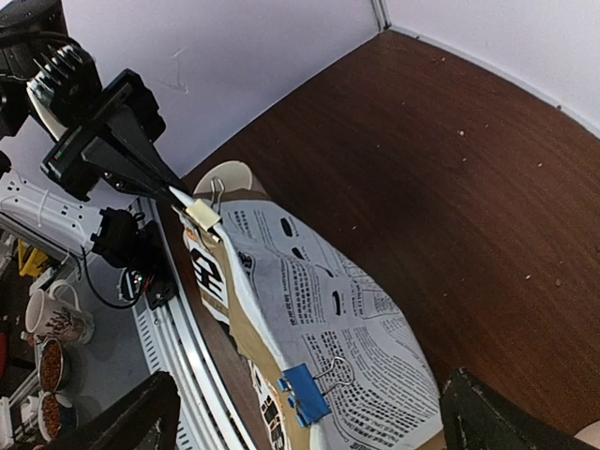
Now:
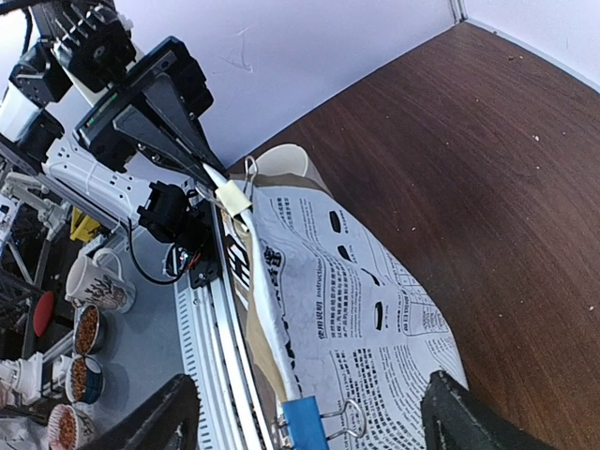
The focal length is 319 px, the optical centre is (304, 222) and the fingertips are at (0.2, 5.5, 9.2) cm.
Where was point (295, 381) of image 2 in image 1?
[285, 356]
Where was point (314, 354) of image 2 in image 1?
[289, 339]
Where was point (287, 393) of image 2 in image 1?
[280, 366]
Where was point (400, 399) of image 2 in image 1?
[367, 371]
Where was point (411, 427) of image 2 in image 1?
[381, 392]
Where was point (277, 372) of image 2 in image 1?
[267, 353]
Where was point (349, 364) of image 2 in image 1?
[319, 344]
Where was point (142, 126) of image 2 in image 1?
[110, 155]
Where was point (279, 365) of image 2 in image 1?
[270, 344]
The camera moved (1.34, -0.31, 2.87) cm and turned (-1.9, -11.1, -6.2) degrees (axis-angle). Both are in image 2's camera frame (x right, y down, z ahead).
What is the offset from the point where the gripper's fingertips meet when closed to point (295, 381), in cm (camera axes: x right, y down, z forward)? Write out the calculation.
Match in image 1: (285, 356)
Lens distortion: too large to triangulate
Depth ~ 10.5 cm
Right of the camera ~ -0.3 cm
Down from the camera ~ 5.7 cm
From the fingertips = (right, down, depth) - fingertips = (-0.3, 5.7, 10.5) - (0.2, 5.5, 9.2) = (-0.5, 0.2, 1.3) cm
Would the fingertips close on that exact spot? maybe
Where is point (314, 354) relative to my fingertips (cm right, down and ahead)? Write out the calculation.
Match in image 1: (289, 339)
Lens distortion: small
With the camera's turn undone = (289, 339) rotated by (1.9, 11.1, 6.2) degrees = (339, 329)
Shift in x = 339 - 314 = 25 px
Pixels from centre = 339 - 304 = 35 px
Depth = (focal length * move right - pixels from centre * move ahead) / shift = (319 * 1.34 - 35 * 2.87) / 25 = (427.46 - 100.45) / 25 = 327.01 / 25 = 13.1 cm
Right of the camera ~ 0.4 cm
Down from the camera ~ 5.8 cm
From the fingertips = (right, down, depth) - fingertips = (0.4, 5.8, 13.1) - (0.2, 5.5, 9.2) = (0.2, 0.3, 3.9) cm
Would the fingertips close on that exact spot? no
